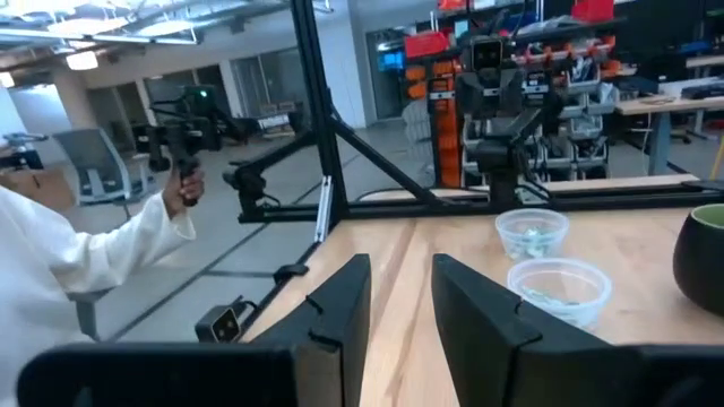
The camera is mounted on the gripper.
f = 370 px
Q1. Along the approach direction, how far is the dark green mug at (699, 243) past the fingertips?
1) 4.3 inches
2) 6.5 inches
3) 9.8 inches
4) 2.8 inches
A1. 3

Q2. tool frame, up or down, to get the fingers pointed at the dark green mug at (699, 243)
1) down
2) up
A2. 1

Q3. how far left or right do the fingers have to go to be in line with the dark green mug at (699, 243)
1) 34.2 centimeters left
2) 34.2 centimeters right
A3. 2

